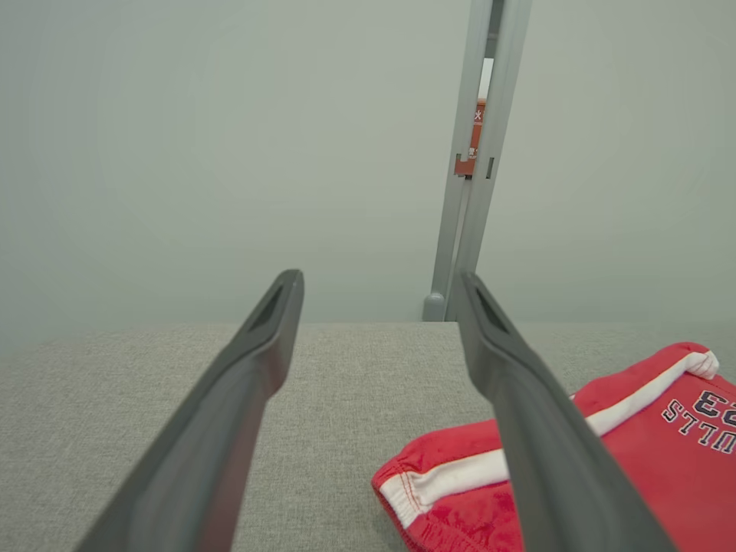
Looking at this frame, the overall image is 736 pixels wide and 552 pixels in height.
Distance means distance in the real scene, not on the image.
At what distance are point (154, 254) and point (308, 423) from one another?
507mm

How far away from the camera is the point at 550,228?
666 millimetres

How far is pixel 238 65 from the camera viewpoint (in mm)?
516

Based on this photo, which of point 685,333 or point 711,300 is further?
point 711,300

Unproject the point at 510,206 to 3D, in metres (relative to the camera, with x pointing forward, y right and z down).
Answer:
(0.642, 0.247, -0.120)

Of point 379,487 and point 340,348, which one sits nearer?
point 379,487

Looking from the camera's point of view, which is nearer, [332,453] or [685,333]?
[332,453]

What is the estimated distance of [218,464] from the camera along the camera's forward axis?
6.1cm

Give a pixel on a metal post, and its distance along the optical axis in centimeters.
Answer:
(470, 191), 63.2 centimeters

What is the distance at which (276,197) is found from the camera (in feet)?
1.99

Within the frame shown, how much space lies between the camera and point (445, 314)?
0.72 metres

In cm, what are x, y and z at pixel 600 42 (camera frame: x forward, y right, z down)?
(53.4, 34.7, -34.8)

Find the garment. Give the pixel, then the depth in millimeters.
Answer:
(643,460), 235 millimeters

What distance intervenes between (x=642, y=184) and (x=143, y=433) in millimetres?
789

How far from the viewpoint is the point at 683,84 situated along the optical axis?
22.38 inches

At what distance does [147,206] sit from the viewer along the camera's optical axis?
59.7cm

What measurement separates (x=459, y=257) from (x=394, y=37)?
0.37 meters

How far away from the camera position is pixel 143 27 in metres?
0.48

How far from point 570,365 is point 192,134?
58.0 cm
